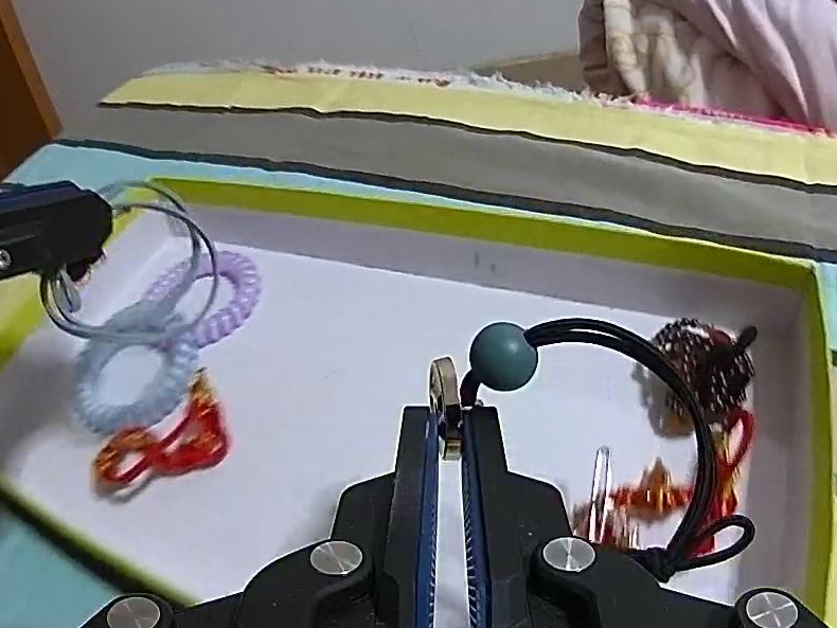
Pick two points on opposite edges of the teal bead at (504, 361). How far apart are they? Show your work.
Real size: about 1.3 cm
Edges: (483, 329), (521, 387)
Size in the image = sqrt((521 - 483)^2 + (387 - 329)^2) = 69 px
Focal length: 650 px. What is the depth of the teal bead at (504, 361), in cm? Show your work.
Depth = focal length * real size / size in the image = 650 * 1.3 / 69 = 12.2 cm
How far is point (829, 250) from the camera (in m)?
0.23
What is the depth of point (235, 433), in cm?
20.6
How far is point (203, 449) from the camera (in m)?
0.19
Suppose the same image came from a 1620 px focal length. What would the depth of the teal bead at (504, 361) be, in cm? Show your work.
Depth = focal length * real size / size in the image = 1620 * 1.3 / 69 = 30.5 cm
